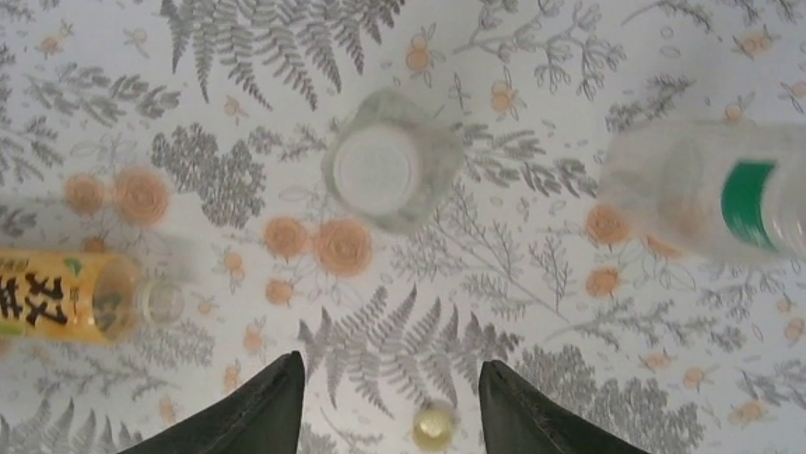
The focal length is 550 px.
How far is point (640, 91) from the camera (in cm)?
33.3
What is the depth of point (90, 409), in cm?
43.3
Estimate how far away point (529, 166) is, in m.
0.350
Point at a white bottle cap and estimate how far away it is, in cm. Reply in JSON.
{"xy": [377, 171], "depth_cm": 20.5}
